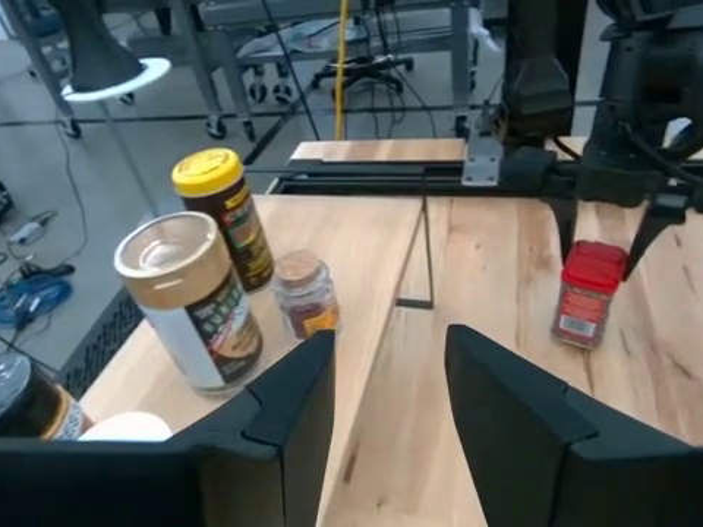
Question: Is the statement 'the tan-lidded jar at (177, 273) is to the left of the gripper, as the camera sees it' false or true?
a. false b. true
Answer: b.

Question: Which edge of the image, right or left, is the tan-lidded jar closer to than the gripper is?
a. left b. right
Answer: a.

